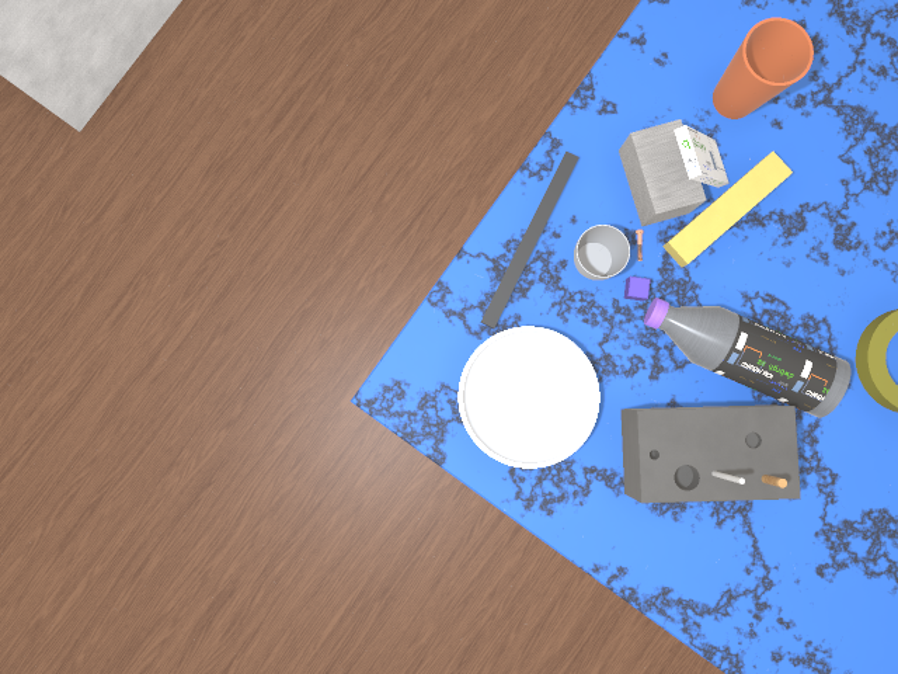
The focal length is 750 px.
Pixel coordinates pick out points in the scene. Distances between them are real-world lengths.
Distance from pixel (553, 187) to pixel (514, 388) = 9 inches
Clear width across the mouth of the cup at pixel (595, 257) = 2 inches
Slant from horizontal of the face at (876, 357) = 1°
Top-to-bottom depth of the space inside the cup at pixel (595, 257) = 2 inches
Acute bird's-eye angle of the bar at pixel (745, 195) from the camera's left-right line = 41°
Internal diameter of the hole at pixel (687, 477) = 1 inch
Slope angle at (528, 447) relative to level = 37°
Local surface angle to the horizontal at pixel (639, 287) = 0°
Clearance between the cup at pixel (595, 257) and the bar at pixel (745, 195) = 2 inches
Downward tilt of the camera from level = 85°
